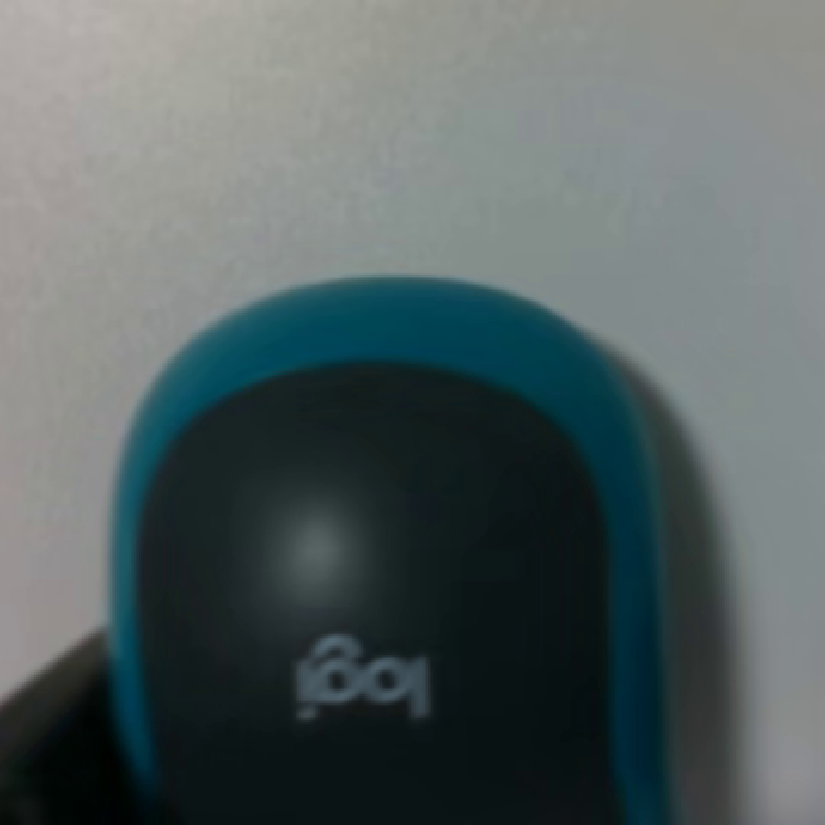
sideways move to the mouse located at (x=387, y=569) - Left 0.014 metres
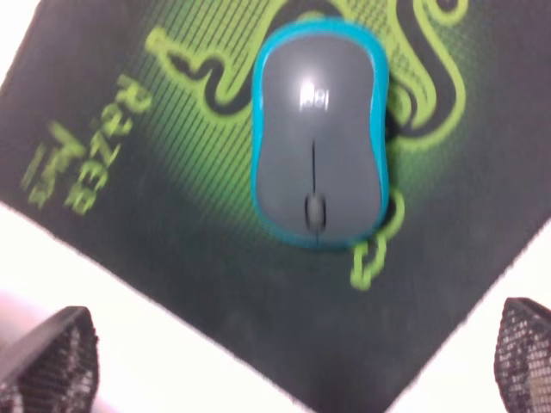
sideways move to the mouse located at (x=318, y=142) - Right 0.018 metres
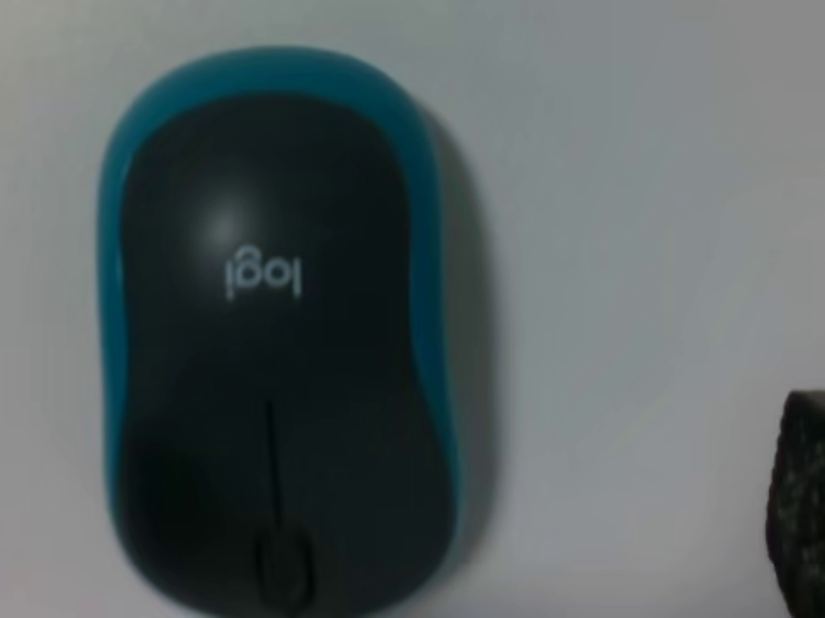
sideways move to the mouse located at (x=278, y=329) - Left 0.012 metres
